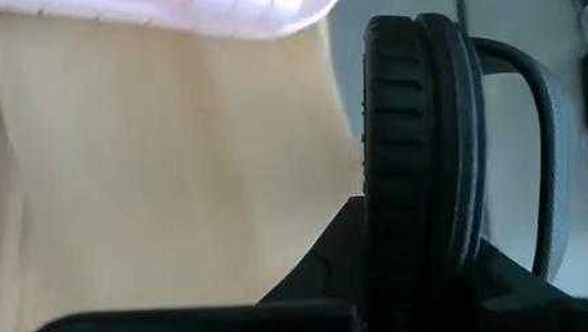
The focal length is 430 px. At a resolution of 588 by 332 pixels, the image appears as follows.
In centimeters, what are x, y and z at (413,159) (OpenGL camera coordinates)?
(2.0, 0.1, -6.9)

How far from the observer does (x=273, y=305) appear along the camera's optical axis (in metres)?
0.038

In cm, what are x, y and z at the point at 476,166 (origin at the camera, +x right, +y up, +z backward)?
(3.0, 0.0, -6.8)

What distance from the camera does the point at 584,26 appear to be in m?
2.422

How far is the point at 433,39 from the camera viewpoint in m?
0.073

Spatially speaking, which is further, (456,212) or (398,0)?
(398,0)

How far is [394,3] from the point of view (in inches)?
69.94

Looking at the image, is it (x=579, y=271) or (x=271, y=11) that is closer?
(x=271, y=11)

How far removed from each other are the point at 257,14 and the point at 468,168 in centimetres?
23.1

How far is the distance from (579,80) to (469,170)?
295.5 centimetres

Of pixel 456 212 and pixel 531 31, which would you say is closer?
pixel 456 212

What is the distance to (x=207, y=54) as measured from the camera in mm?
319

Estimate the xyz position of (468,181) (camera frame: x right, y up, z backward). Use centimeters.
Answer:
(2.8, -0.3, -6.7)

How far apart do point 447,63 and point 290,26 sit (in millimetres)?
231

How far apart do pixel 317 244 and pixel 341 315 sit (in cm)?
4.5

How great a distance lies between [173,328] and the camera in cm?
3.7

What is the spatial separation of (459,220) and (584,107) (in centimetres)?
291.7

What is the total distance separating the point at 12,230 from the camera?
1.149ft

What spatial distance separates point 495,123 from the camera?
6.932ft

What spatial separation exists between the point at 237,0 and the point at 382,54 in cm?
20.6

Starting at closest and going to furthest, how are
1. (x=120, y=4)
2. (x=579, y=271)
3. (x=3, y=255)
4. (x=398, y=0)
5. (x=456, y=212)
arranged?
(x=456, y=212) → (x=120, y=4) → (x=3, y=255) → (x=398, y=0) → (x=579, y=271)

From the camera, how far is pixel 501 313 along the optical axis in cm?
5.2

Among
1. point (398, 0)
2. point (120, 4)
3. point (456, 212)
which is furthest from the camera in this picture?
point (398, 0)
